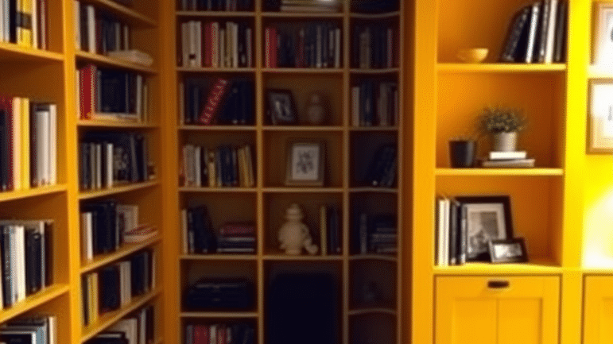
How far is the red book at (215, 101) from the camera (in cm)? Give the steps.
Endpoints: (222, 78), (205, 125)
Real span ≈ 26.7 cm
Span in pixels = √((222 - 205)² + (125 - 78)²) = 50 px
Focal length ≈ 900 px
Distance from the camera = focal length × real span / span in pixels = 900 × 26.7 / 50 = 480.6 cm
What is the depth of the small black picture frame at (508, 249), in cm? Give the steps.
Endpoints: (489, 252), (526, 250)
Real span ≈ 16.8 cm
Span in pixels = √((526 - 489)² + (252 - 250)²) = 37 px
Distance from the camera = focal length × real span / span in pixels = 900 × 16.8 / 37 = 408.6 cm
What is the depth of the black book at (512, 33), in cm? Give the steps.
Endpoints: (524, 5), (508, 63)
Real span ≈ 25.6 cm
Span in pixels = √((524 - 508)² + (63 - 5)²) = 60 px
Distance from the camera = focal length × real span / span in pixels = 900 × 25.6 / 60 = 384.0 cm
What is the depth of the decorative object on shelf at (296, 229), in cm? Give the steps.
Endpoints: (293, 204), (315, 254)
Real span ≈ 30.5 cm
Span in pixels = √((315 - 293)² + (254 - 204)²) = 55 px
Distance from the camera = focal length × real span / span in pixels = 900 × 30.5 / 55 = 499.1 cm
